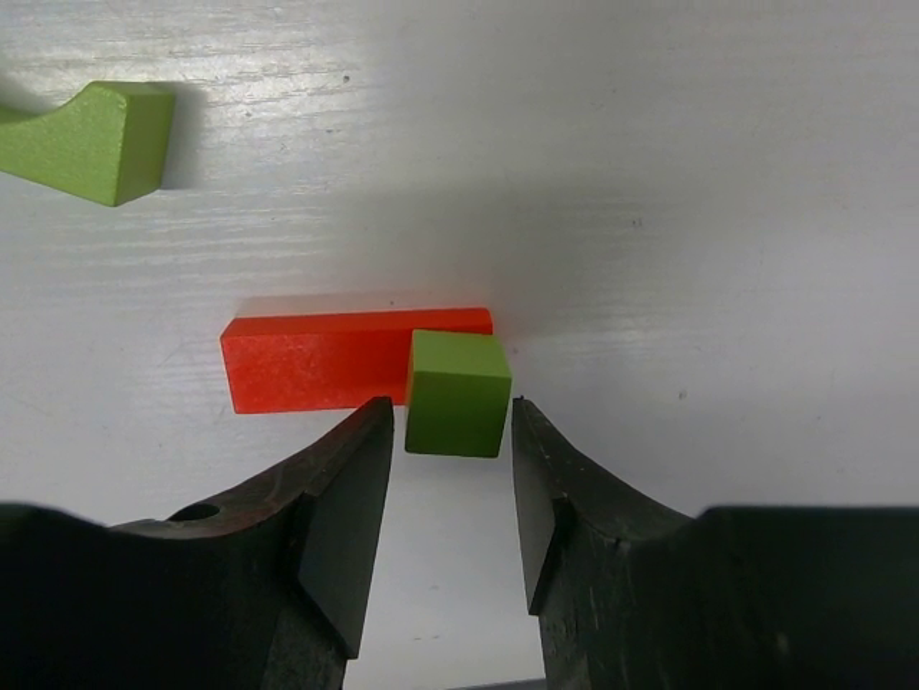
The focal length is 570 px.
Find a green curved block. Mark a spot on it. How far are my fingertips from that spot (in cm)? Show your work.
Where the fingertips would meet: pixel (450, 413), depth ≈ 14.9 cm
Green curved block: pixel (88, 141), depth ≈ 12.0 cm
Forward = object depth - fingertip depth = 12.0 - 14.9 = -2.9 cm
Right of the fingertips ≈ -7.7 cm
Down from the fingertips ≈ -6.2 cm
Distance = √(forward² + right² + down²) = √((-2.9)² + (-7.7)² + (-6.2)²) = 10.3 cm
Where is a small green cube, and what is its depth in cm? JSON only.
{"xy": [457, 394], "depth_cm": 13.9}
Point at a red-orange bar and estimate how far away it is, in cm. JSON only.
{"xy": [323, 361], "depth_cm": 15.9}
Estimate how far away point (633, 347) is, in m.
0.180
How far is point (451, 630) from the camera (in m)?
0.225
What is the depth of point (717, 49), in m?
0.147
